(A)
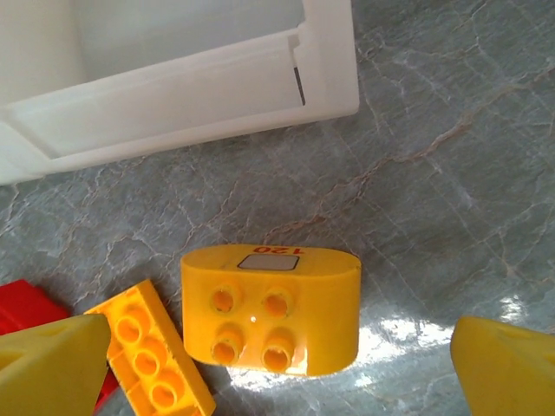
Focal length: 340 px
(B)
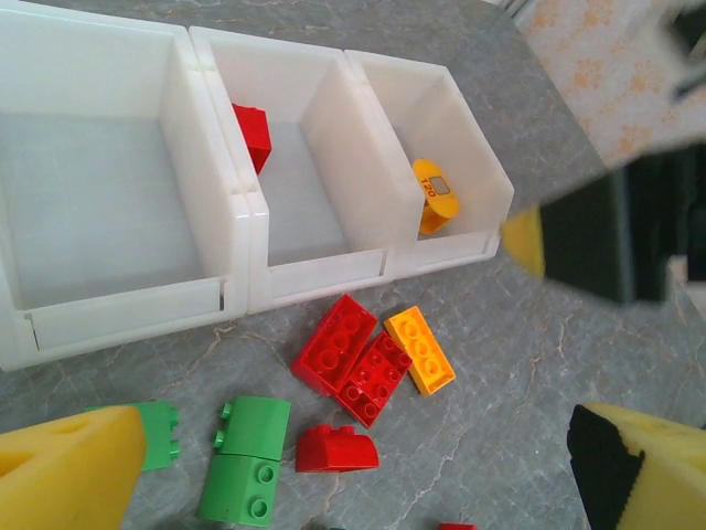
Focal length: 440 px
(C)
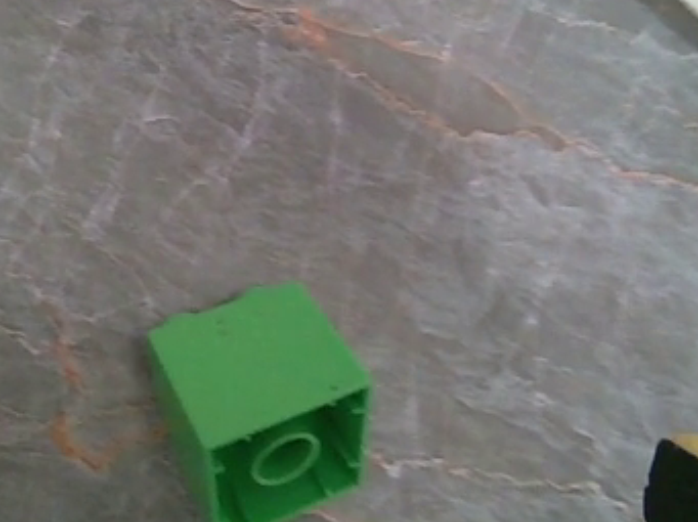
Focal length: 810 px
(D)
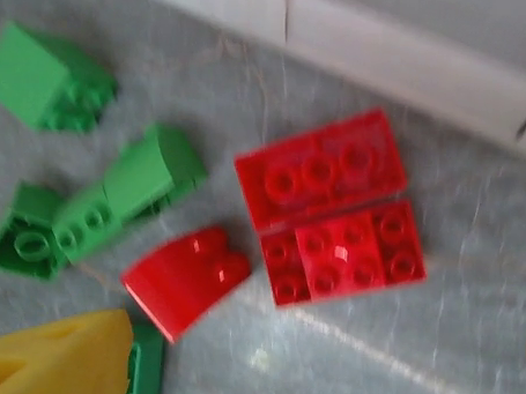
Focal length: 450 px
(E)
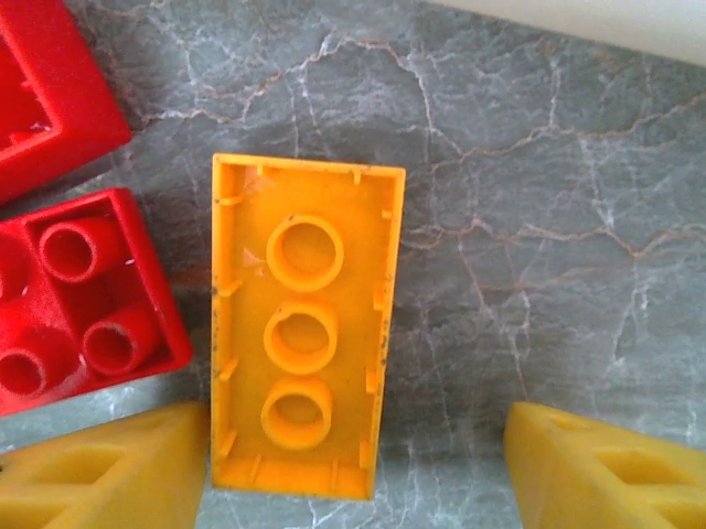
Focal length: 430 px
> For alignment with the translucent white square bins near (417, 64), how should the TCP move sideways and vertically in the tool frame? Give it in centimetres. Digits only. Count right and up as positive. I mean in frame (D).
[+3, +3]
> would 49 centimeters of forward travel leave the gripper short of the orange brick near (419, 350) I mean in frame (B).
no
